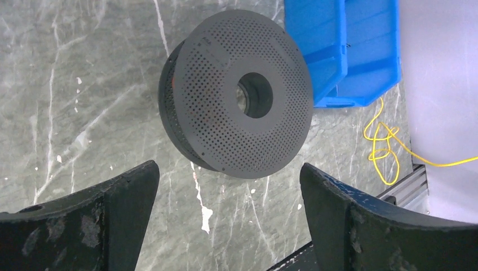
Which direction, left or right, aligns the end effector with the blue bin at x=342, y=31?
right

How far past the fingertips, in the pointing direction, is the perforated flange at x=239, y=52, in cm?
17.1

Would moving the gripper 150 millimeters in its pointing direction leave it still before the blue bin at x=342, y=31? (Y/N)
Y.

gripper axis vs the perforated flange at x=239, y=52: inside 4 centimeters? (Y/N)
Y.

